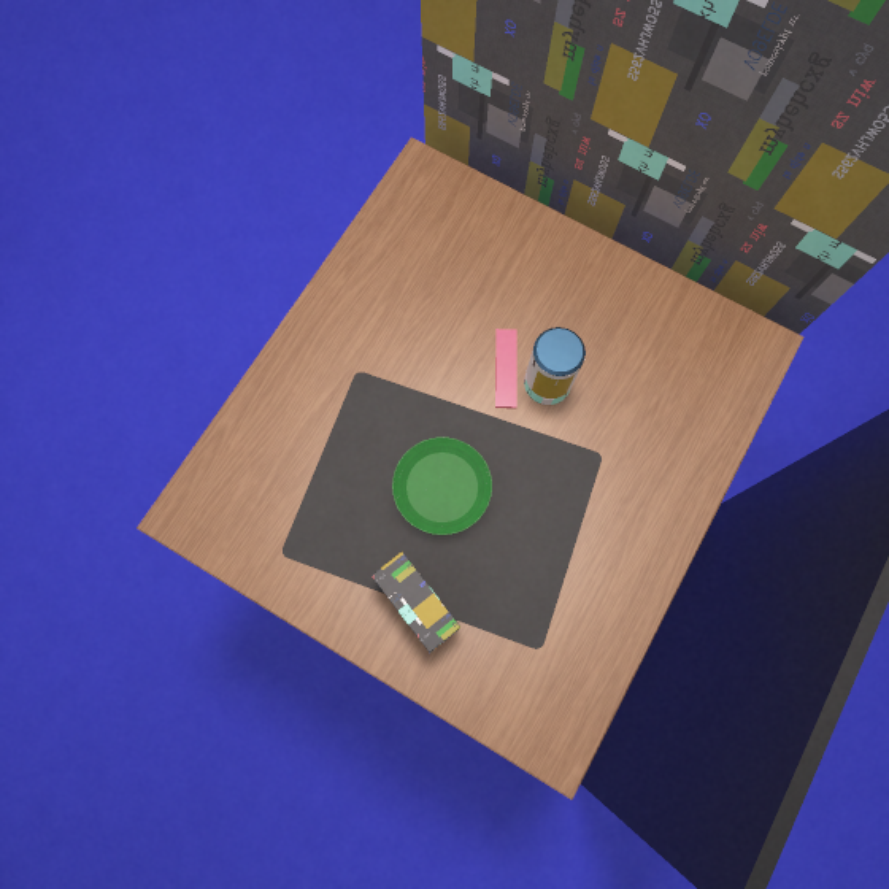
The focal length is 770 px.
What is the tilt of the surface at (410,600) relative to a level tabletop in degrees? 0
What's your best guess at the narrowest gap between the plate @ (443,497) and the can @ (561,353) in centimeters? 11.1
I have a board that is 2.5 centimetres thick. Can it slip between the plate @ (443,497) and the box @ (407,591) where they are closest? yes
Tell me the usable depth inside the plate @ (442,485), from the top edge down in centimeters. 1.1
